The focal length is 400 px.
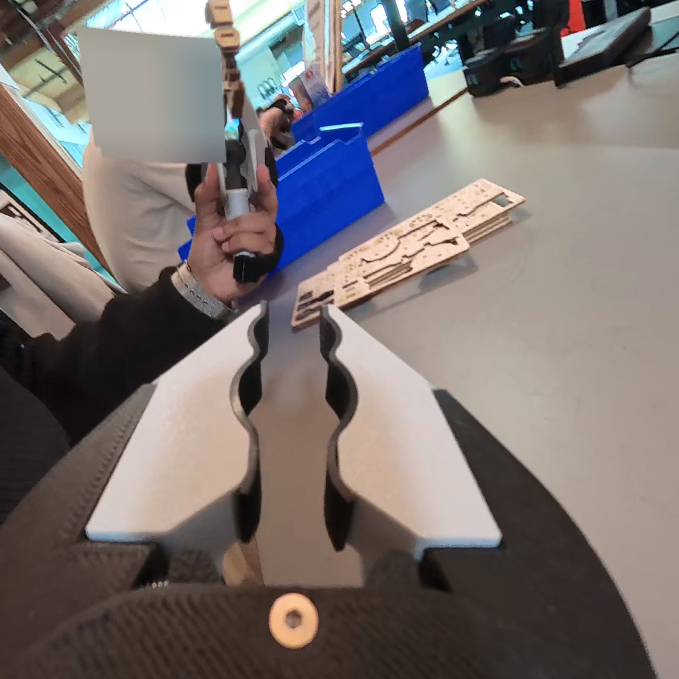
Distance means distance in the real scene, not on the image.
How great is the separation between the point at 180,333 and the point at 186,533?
38.1 centimetres

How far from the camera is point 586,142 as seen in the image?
411 mm

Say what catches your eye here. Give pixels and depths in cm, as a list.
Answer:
- grey table (570, 330): 24.5 cm

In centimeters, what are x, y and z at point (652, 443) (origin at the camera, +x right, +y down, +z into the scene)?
(12.5, 4.3, 17.9)

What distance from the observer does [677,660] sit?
0.129 m

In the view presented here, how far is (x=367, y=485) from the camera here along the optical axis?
0.236ft

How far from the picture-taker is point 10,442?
0.259 meters

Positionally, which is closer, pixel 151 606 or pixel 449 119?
pixel 151 606

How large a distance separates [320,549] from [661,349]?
19.1 cm

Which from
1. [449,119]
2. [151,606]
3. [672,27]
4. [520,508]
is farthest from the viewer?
[449,119]

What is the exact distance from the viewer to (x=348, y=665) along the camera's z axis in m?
0.046

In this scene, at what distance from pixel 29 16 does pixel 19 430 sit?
6610mm

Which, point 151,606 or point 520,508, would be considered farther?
point 520,508

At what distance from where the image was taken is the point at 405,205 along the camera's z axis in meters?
0.520

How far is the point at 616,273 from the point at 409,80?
0.850 meters

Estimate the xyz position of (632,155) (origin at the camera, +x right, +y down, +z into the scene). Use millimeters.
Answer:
(232, -148, 356)

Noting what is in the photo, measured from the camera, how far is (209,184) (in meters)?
0.348

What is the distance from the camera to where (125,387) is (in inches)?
15.92
